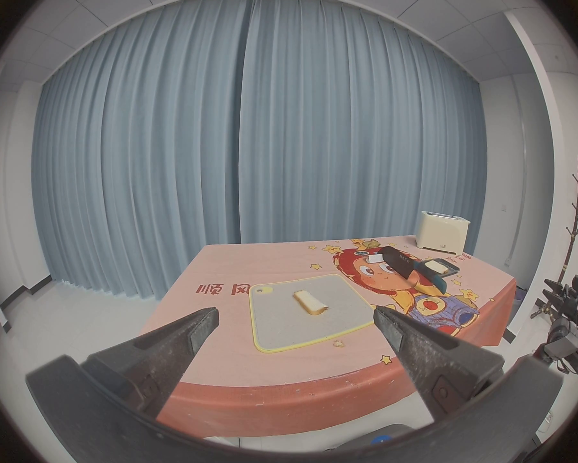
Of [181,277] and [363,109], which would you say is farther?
[363,109]

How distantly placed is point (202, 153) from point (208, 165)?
0.313ft

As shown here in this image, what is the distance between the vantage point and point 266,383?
187mm

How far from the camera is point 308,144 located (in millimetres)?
1080

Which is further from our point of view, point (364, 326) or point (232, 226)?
point (232, 226)

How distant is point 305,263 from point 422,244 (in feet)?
1.855

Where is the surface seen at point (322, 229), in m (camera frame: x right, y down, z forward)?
(0.256, -0.018, 1.276)

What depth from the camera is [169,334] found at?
59 millimetres

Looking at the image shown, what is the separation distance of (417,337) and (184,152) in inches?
52.89

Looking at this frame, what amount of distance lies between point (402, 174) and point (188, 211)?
1.774m

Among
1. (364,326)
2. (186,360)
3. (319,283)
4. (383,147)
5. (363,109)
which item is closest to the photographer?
(186,360)

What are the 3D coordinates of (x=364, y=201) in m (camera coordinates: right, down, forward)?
(0.612, -0.245, 1.273)

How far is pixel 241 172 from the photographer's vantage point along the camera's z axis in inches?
41.00

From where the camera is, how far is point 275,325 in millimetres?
294

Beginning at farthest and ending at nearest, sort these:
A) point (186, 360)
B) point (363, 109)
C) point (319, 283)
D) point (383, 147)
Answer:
1. point (383, 147)
2. point (363, 109)
3. point (319, 283)
4. point (186, 360)

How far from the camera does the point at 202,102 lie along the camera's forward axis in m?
0.881

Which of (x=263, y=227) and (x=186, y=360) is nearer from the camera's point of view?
(x=186, y=360)

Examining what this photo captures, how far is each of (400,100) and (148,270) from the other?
8.673 feet

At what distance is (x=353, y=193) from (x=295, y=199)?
0.456 meters

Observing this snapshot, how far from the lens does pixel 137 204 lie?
1.024 m

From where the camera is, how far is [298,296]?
0.367m

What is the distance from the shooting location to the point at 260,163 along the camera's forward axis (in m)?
1.086

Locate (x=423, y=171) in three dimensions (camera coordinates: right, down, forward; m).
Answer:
(1.252, -0.558, 1.253)
